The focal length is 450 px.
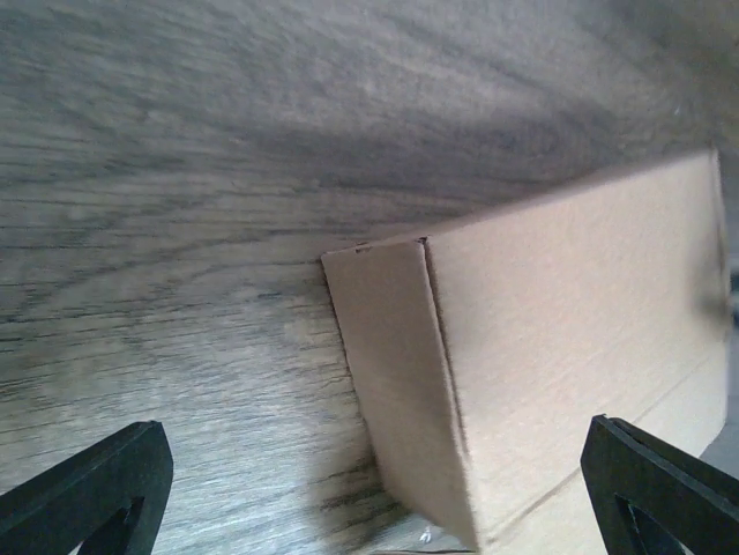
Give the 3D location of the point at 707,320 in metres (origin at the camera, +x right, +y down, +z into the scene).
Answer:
(0.155, 0.018, 0.208)

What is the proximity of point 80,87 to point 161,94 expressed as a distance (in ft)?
0.065

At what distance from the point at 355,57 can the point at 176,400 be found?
0.433 feet

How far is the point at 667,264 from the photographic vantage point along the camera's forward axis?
18.2cm

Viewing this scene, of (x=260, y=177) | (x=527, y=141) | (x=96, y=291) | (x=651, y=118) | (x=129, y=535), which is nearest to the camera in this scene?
(x=129, y=535)

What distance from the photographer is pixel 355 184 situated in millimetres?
165

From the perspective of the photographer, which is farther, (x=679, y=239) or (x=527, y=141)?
(x=527, y=141)

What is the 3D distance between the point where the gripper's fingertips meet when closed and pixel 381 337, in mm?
47

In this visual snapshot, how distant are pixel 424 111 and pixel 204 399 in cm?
13.5

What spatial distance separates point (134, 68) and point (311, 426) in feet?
0.401

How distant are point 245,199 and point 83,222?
45 millimetres

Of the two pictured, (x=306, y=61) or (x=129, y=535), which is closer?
(x=129, y=535)

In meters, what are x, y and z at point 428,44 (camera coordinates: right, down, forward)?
(0.022, -0.097, 0.184)

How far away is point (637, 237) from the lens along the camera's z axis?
6.61 inches

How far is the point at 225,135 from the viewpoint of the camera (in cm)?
14.0

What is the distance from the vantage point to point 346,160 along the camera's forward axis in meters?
0.163

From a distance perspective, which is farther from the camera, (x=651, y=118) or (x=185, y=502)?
(x=651, y=118)

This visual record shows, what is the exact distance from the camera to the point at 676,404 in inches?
7.56

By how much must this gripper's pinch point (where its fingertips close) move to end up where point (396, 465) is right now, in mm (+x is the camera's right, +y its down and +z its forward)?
(7, 29, 61)

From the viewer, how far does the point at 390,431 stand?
0.498 ft

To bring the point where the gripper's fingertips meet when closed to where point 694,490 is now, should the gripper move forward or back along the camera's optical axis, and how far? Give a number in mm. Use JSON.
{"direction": "back", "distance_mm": 32}

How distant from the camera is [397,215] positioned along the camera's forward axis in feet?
0.576

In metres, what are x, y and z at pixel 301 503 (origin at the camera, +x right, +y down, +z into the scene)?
(-0.025, 0.076, 0.153)

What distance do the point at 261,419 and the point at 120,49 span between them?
0.381 ft

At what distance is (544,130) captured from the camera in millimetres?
224

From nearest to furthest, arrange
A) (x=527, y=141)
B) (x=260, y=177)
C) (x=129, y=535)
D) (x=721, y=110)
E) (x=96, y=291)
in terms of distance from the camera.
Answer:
(x=129, y=535) < (x=96, y=291) < (x=260, y=177) < (x=527, y=141) < (x=721, y=110)

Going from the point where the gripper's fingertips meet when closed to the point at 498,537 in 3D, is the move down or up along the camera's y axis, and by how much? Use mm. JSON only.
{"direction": "down", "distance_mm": 39}
